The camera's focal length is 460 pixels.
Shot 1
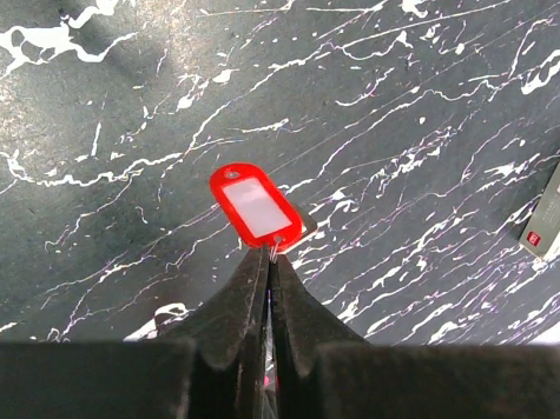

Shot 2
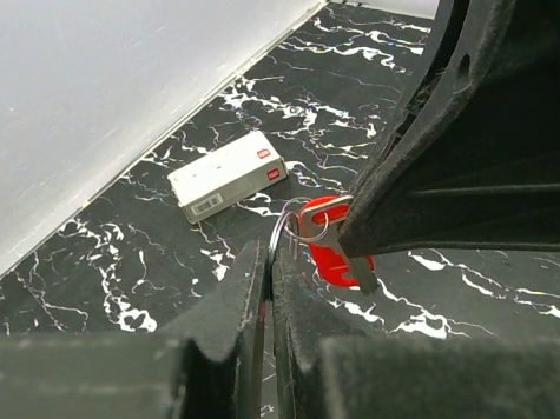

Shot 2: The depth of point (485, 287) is 36.6 cm.
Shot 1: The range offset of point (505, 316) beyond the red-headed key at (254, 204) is 44.6 cm.
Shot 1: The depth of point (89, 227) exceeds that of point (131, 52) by 4.3 cm.
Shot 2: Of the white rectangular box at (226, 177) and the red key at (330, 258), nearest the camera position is the red key.
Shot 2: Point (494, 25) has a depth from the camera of 9.7 cm.
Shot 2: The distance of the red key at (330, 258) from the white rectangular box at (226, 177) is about 30.1 cm.
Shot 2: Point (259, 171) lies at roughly 47.1 cm from the camera.
